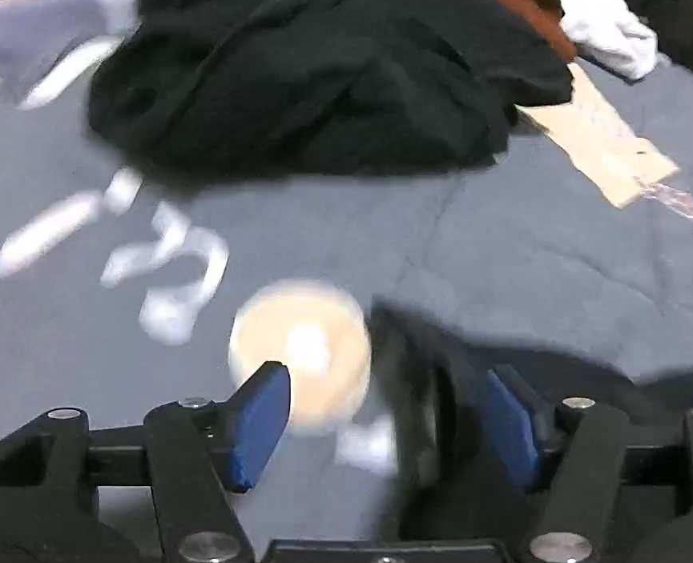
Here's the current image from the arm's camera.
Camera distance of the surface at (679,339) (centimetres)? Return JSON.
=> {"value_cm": 33.0}
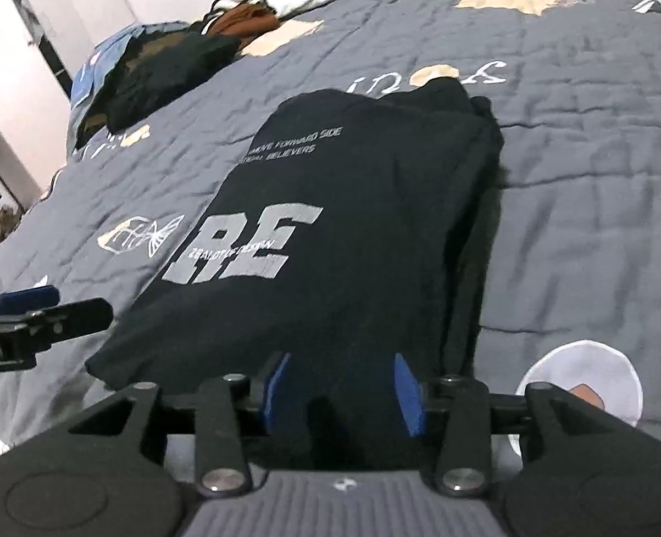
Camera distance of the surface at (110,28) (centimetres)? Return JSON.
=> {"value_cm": 185.5}
